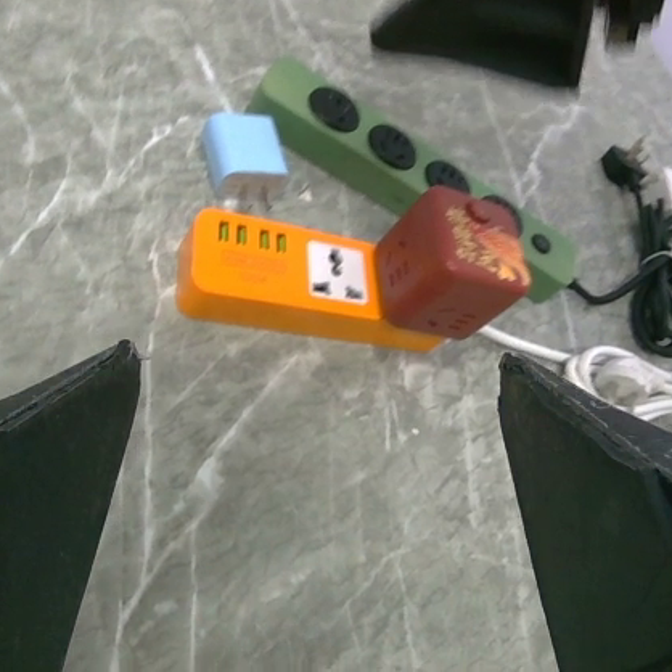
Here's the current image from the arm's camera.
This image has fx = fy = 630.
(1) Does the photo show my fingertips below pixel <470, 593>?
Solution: no
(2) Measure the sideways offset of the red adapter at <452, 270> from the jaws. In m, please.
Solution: right by 0.056 meters
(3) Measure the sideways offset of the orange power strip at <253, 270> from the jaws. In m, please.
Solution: left by 0.040 meters
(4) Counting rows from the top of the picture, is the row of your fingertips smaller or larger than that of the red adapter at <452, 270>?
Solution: larger
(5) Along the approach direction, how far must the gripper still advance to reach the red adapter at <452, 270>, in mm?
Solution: 114 millimeters
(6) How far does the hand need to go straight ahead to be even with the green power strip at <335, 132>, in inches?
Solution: 9.8 inches
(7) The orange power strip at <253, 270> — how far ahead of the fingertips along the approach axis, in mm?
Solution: 126 millimeters
